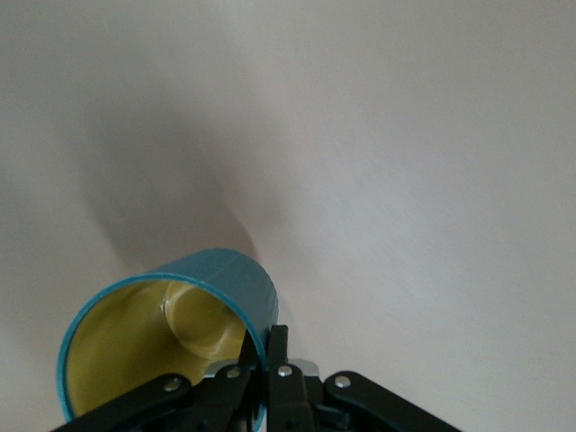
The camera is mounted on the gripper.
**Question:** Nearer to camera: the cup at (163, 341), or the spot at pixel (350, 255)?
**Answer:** the cup at (163, 341)

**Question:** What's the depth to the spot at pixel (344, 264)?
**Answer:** 26.5 cm

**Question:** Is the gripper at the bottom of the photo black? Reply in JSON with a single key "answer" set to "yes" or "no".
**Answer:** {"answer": "yes"}

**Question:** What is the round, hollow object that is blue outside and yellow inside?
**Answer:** A cup or mug

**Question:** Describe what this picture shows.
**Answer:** A black robot gripper is at the rim of a blue cup with a yellow inside, against a plain pale surface with a soft shadow.

